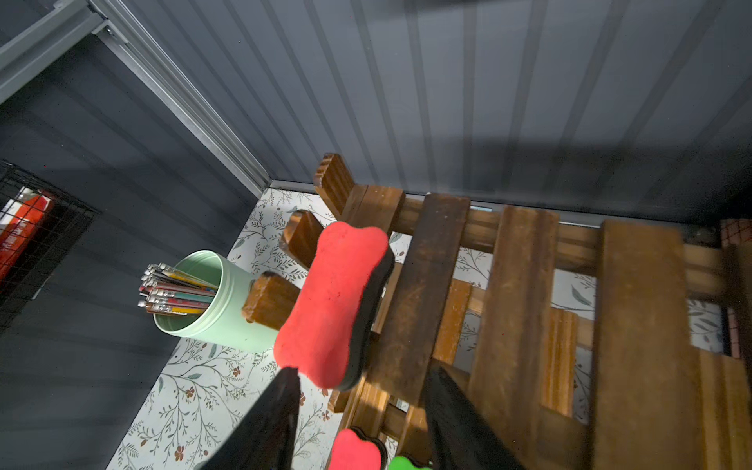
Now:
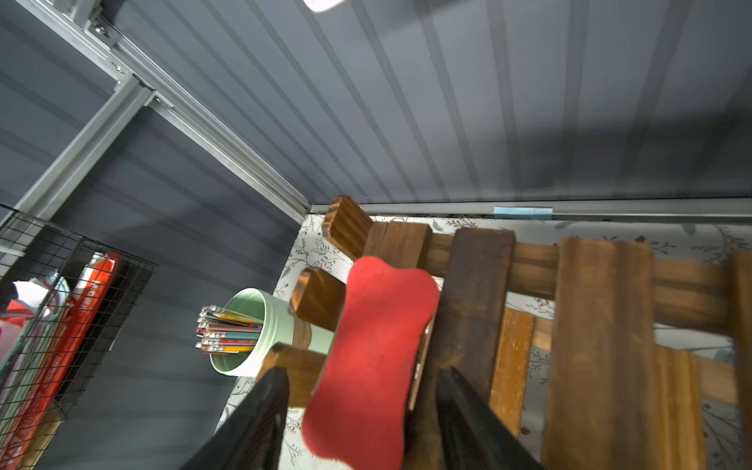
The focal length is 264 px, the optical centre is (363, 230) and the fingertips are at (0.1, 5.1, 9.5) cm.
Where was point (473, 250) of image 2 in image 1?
[438, 211]
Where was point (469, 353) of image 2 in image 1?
[429, 285]
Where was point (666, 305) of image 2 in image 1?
[563, 254]
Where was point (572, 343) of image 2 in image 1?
[503, 275]
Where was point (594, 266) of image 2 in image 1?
[523, 225]
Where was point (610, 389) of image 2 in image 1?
[524, 303]
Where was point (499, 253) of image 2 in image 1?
[458, 214]
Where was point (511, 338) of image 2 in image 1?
[452, 301]
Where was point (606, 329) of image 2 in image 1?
[525, 266]
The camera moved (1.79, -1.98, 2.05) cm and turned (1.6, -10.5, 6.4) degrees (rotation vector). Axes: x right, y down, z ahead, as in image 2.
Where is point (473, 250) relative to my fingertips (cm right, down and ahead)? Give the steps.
Match in image 1: (438, 211)
Lens distortion: small
Corrected for the turn = (438, 211) rotated by (-1.6, 10.5, -6.4) degrees = (491, 206)
Parallax in y = 206 - 250 = -44 px
Pixels from centre = 206 - 230 = -24 px
Depth = (focal length * move down - pixels from centre * move ahead) / parallax = (264 * (-1.98) - (-24) * 2.05) / (-44) = (-522.72 - (-49.2)) / (-44) = -473.52 / (-44) = 10.8 cm
Right of the camera = (x - centre x) * depth / focal length = (473 - 363) * 10.8 / 264 = 4.5 cm
Down from the camera = (y - centre y) * depth / focal length = (250 - 230) * 10.8 / 264 = 0.8 cm
From the fingertips = (right, down, depth) - fingertips = (4.5, 0.8, 10.8) - (0.1, 5.1, 9.5) = (4.4, -4.3, 1.3) cm
Would closing now pinch that exact spot? no
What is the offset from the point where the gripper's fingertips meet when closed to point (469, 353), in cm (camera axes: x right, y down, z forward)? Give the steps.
Match in image 1: (429, 285)
Lens distortion: small
Corrected for the turn = (429, 285) rotated by (-1.6, 10.5, -6.4) degrees = (491, 286)
Parallax in y = 286 - 353 = -67 px
Pixels from centre = 286 - 230 = 56 px
Depth = (focal length * move down - pixels from centre * move ahead) / parallax = (264 * (-1.98) - 56 * 2.05) / (-67) = (-522.72 - 114.8) / (-67) = -637.52 / (-67) = 9.5 cm
Right of the camera ~ 3.8 cm
Down from the camera ~ 4.1 cm
From the fingertips = (right, down, depth) - fingertips = (3.8, 4.1, 9.5) - (0.1, 5.1, 9.5) = (3.7, -1.0, 0.0) cm
Would closing now pinch that exact spot? maybe
